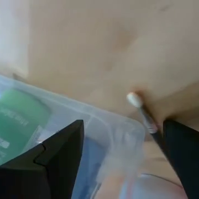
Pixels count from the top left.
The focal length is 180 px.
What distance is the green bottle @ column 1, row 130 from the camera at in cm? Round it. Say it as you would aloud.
Fourteen centimetres.

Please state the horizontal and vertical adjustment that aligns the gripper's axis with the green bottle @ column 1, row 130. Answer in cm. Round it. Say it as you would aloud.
Ten centimetres left and two centimetres down.

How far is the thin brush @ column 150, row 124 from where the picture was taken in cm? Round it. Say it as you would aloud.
Twelve centimetres.

